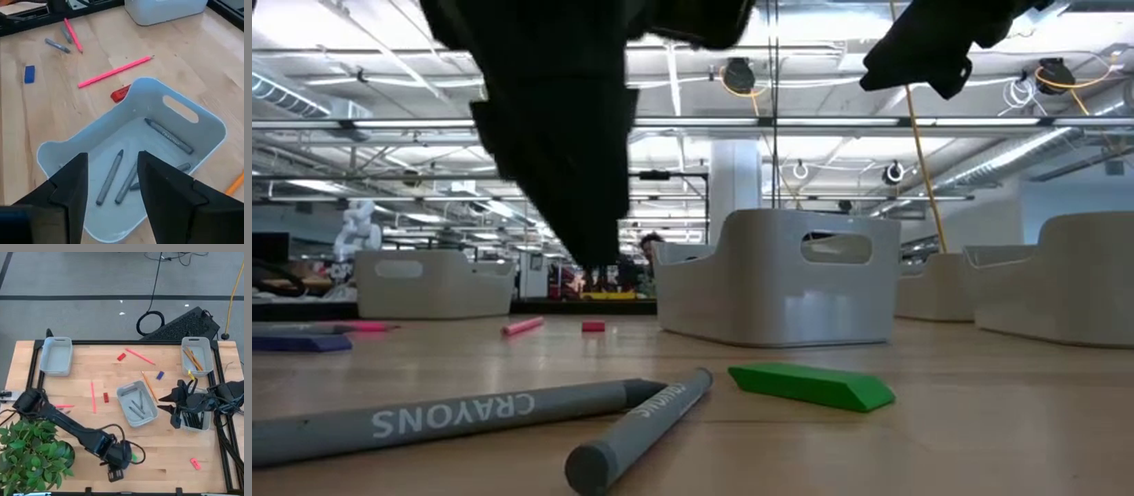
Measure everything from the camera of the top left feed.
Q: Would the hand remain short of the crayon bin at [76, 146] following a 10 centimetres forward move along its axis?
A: Yes
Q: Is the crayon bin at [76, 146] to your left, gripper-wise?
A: Yes
